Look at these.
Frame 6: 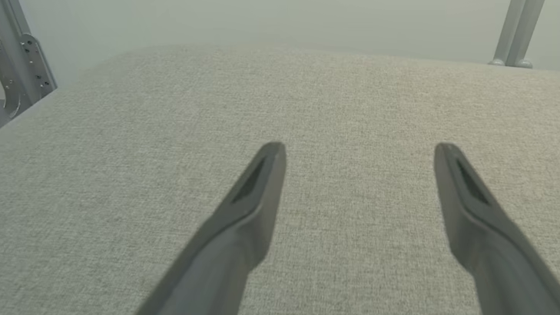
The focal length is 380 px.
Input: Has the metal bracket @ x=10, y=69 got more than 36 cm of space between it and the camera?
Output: yes
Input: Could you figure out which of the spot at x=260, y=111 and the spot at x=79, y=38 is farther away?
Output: It's the spot at x=79, y=38.
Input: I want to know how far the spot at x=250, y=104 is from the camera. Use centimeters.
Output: 31.8 cm, roughly.
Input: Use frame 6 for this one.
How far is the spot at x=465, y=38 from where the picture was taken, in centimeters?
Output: About 67.1 cm from the camera.
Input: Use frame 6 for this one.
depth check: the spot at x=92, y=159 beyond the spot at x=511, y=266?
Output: yes
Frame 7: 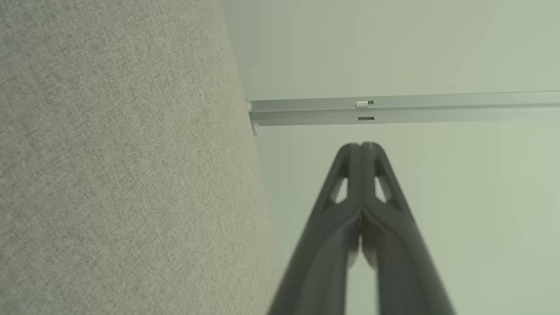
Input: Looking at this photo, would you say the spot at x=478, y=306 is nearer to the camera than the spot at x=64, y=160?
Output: no
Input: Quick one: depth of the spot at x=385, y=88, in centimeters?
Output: Looks like 65.8 cm.
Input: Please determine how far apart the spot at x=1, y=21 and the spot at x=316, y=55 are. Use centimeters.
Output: My estimate is 56.2 cm.
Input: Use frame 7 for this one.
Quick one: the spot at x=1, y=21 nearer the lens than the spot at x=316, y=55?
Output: yes
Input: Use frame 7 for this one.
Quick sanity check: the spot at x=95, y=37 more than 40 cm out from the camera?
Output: no
